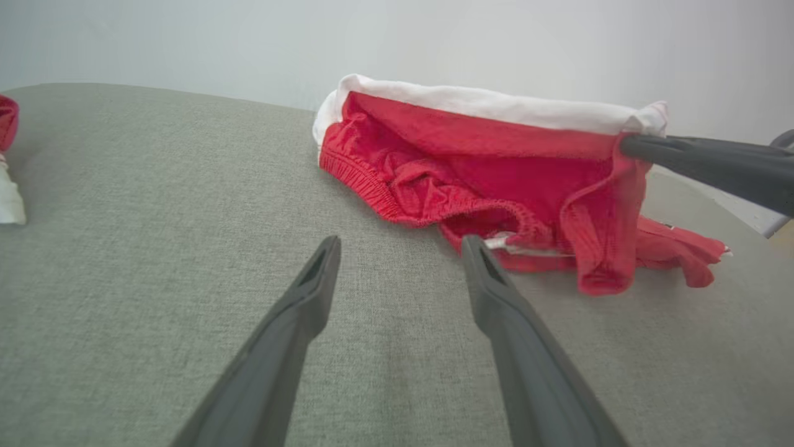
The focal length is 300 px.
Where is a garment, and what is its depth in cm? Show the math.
Location: (494, 165)
Edge pixels: (512, 269), (527, 97)
Size in the image = sqrt((527 - 512)^2 + (269 - 97)^2) = 173 px
Real size ≈ 11.8 cm
Depth = focal length * real size / size in the image = 300 * 11.8 / 173 = 20.5 cm
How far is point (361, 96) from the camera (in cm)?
23.9
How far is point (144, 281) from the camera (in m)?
0.152
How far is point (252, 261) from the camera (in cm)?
17.5
